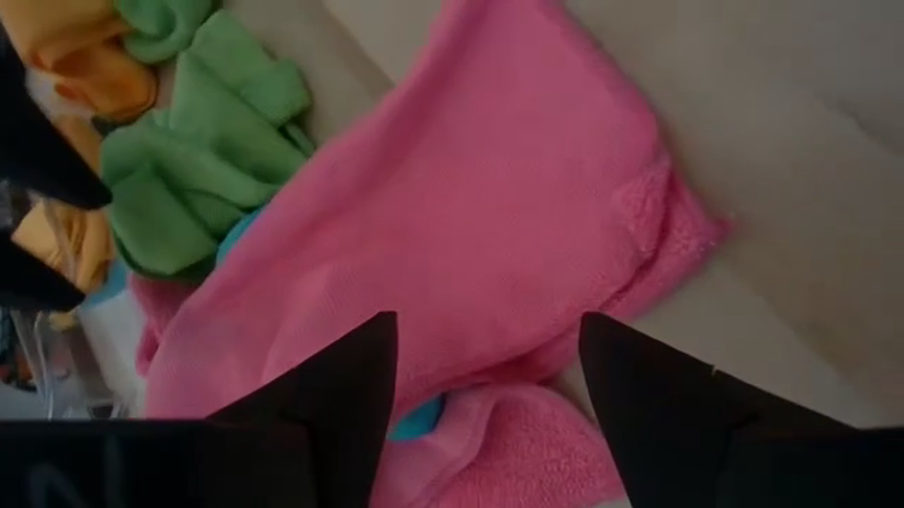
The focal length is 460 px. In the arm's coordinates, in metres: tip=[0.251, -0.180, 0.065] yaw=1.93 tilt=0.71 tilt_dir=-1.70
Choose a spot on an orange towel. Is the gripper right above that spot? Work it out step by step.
Orange towel: at (64, 33)
Where the gripper would land: (596, 306)
Error right in the picture ≈ -0.335 m
Error up in the picture ≈ 0.162 m
Picture right, in the arm's axes = (cos(yaw), sin(yaw)) = (cos(1.93), sin(1.93)) = (-0.352, 0.936)
Picture up, in the arm's axes = (-sin(yaw), cos(yaw)) = (-0.936, -0.352)
Move = error right × picture right + error up × picture up = -0.335 × (-0.352, 0.936) + 0.162 × (-0.936, -0.352) = (-0.034, -0.371) m
New position = tip + move = (0.251, -0.180) + (-0.034, -0.371) = (0.217, -0.551) m
Distance to move = √((-0.034)² + (-0.371)²) = 0.373 m
Lined up (within 0.02 m)? 0.373 ≥ 0.02, so no
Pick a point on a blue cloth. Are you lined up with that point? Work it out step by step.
Blue cloth: at (415, 425)
Where the gripper would land: (596, 306)
Error right in the picture ≈ -0.058 m
Error up in the picture ≈ -0.047 m
Picture right, in the arm's axes = (cos(yaw), sin(yaw)) = (cos(1.93), sin(1.93)) = (-0.352, 0.936)
Picture up, in the arm's axes = (-sin(yaw), cos(yaw)) = (-0.936, -0.352)
Move = error right × picture right + error up × picture up = -0.058 × (-0.352, 0.936) + (-0.047) × (-0.936, -0.352) = (0.064, -0.038) m
New position = tip + move = (0.251, -0.180) + (0.064, -0.038) = (0.315, -0.218) m
Distance to move = √(0.064² + (-0.038)²) = 0.074 m
Lined up (within 0.02 m)? 0.074 ≥ 0.02, so no
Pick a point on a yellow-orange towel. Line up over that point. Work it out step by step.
Yellow-orange towel: at (82, 232)
Where the gripper would land: (596, 306)
Error right in the picture ≈ -0.389 m
Error up in the picture ≈ 0.032 m
Picture right, in the arm's axes = (cos(yaw), sin(yaw)) = (cos(1.93), sin(1.93)) = (-0.352, 0.936)
Picture up, in the arm's axes = (-sin(yaw), cos(yaw)) = (-0.936, -0.352)
Move = error right × picture right + error up × picture up = -0.389 × (-0.352, 0.936) + 0.032 × (-0.936, -0.352) = (0.107, -0.375) m
New position = tip + move = (0.251, -0.180) + (0.107, -0.375) = (0.358, -0.555) m
Distance to move = √(0.107² + (-0.375)²) = 0.390 m
Lined up to begin with (within 0.02 m)? 0.390 ≥ 0.02, so no
